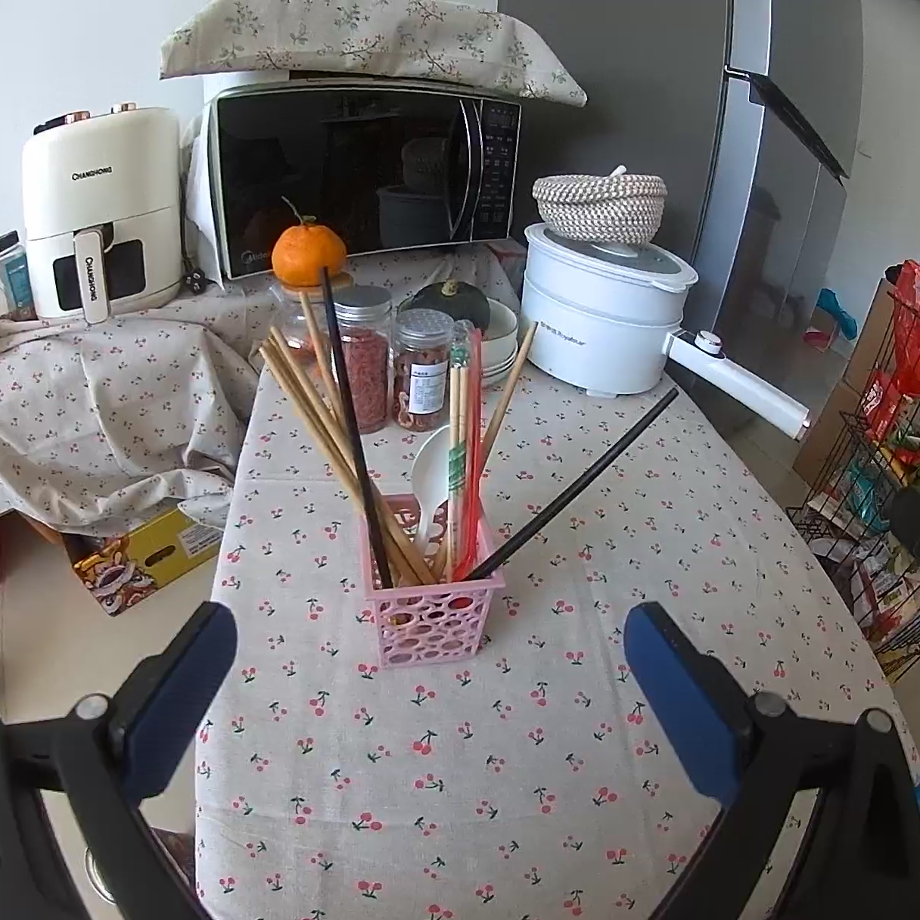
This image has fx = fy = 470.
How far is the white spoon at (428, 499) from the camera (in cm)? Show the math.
Real size ≈ 6.7 cm
Edge pixels: (427, 541), (431, 433)
Size in pixels = sqrt((431 - 427)^2 + (541 - 433)^2) = 108 px
Depth = focal length * real size / size in pixels = 470 * 6.7 / 108 = 29.2 cm
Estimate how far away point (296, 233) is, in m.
0.438
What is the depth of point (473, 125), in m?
0.524
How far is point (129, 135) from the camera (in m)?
0.361
